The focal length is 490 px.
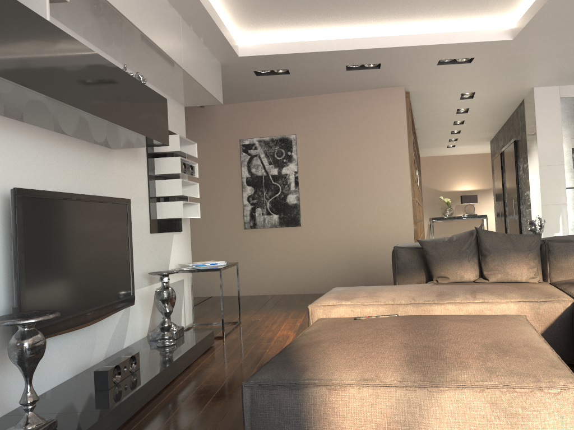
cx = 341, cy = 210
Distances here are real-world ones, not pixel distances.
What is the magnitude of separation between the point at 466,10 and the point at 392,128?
1.91 m

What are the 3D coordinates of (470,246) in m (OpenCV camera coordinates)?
(0.89, 0.25, 3.41)

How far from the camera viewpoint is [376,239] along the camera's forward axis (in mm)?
6064

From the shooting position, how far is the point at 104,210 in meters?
2.89

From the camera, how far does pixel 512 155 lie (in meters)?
8.08

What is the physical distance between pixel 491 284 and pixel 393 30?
2.73 m

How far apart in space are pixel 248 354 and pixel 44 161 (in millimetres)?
1760

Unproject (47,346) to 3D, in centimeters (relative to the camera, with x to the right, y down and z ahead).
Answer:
(-150, 70, 252)

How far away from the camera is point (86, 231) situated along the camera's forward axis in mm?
2689

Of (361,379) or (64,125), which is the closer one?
(361,379)

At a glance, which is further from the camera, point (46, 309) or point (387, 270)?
point (387, 270)

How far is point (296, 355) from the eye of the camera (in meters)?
1.79

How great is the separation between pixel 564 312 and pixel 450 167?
10.6 m

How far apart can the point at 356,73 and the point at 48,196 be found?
3.71 metres

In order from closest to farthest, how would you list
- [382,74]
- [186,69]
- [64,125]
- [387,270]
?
[64,125]
[186,69]
[382,74]
[387,270]

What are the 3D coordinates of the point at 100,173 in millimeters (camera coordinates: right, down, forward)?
(-1535, -235, 3139)

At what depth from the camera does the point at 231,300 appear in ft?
19.6

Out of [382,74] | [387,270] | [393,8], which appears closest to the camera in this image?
[393,8]

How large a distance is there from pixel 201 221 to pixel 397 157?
2696 millimetres

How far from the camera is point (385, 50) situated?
15.5 feet

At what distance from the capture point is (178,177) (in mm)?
4284

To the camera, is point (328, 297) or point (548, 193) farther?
point (548, 193)

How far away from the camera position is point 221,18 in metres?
4.25
